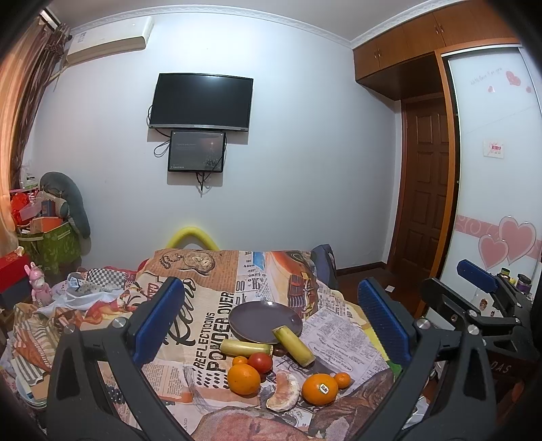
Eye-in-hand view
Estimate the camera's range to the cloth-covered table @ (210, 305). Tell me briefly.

It's about 0.56 meters away.

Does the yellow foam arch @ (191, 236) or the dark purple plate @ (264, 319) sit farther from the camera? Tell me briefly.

I'd go with the yellow foam arch.

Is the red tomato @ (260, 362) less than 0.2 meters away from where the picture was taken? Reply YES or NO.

NO

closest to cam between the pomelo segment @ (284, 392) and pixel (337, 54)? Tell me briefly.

Going with the pomelo segment @ (284, 392).

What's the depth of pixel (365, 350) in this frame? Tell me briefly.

It's roughly 0.39 meters from the lens.

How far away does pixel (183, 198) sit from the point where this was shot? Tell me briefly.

That's 1.41 meters.

